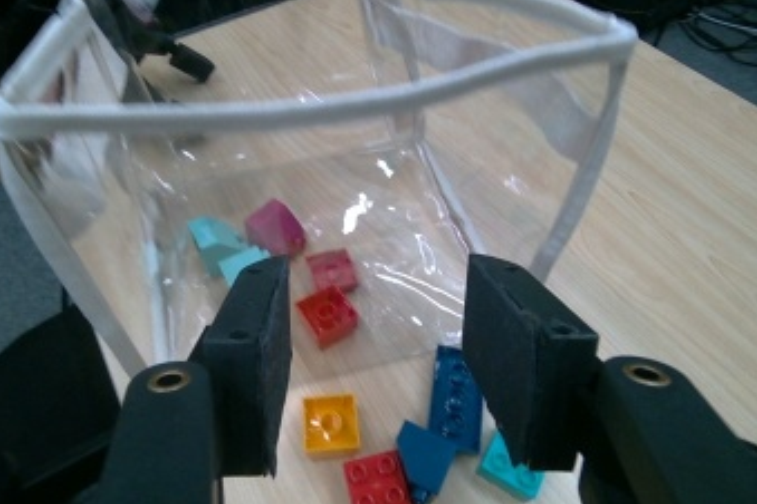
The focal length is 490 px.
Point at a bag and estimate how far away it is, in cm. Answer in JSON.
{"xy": [420, 134], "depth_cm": 44.1}
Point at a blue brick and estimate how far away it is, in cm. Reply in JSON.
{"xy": [456, 409], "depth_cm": 29.3}
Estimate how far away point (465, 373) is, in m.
0.305
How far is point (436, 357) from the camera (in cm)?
31.0
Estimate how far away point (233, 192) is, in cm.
40.9
